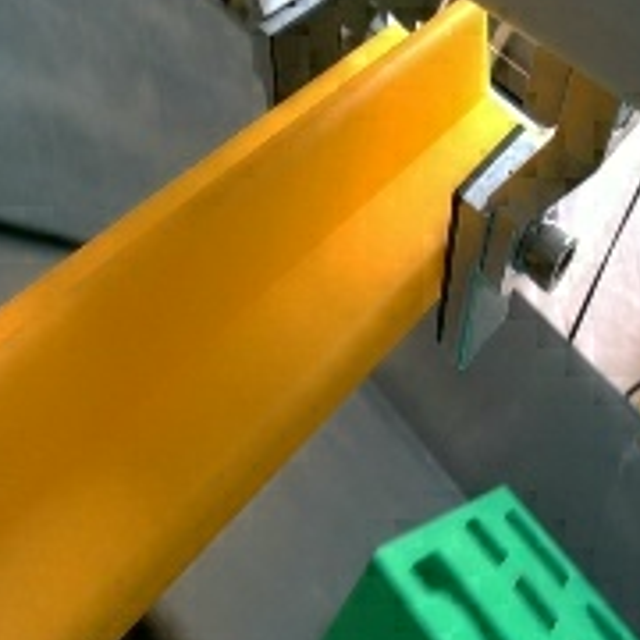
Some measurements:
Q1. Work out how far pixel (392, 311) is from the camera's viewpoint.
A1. about 11.4 cm

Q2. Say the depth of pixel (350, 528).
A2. about 35.7 cm

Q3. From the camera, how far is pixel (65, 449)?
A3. about 9.5 cm

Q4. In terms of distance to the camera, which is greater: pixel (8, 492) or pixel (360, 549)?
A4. pixel (360, 549)

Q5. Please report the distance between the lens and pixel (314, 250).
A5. about 11.6 cm

